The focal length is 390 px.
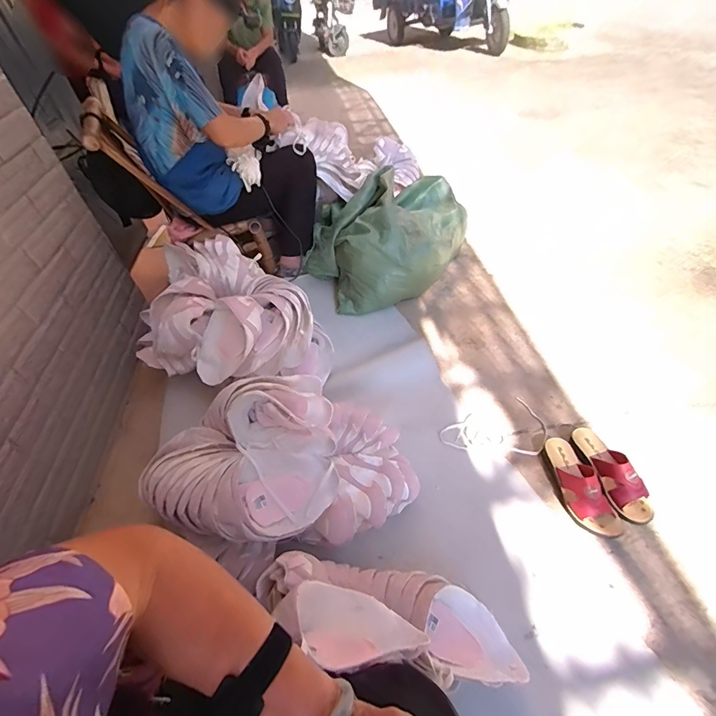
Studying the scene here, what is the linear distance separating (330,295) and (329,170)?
460 millimetres

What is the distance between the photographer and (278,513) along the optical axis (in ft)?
2.36

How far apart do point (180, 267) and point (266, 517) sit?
78.1 centimetres

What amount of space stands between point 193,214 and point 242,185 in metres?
0.18

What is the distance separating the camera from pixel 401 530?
0.85m

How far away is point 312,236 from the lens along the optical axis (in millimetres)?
1450

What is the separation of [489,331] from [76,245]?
1.23 m

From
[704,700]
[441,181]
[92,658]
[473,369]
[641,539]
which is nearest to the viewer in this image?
[92,658]

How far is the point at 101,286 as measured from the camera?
1.09m

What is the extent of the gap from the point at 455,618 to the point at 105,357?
1054 mm

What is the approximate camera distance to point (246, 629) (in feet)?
0.98

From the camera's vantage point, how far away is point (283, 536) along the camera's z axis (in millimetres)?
687

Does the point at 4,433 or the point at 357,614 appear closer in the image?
the point at 357,614

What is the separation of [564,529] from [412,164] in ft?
5.69

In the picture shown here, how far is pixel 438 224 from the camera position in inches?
57.34

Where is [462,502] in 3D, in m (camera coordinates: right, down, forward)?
(0.233, 0.324, 0.870)

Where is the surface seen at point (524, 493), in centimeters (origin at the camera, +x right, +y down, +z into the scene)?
(38.1, 31.1, 88.8)

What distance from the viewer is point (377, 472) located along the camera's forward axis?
81.0 centimetres

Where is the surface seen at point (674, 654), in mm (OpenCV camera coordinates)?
(544, 510, 666)

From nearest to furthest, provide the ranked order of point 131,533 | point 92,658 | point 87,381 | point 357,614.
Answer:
point 92,658 < point 131,533 < point 357,614 < point 87,381

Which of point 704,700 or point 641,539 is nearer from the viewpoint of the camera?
point 704,700

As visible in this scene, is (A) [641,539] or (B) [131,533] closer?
(B) [131,533]

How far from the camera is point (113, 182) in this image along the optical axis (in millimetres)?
1250
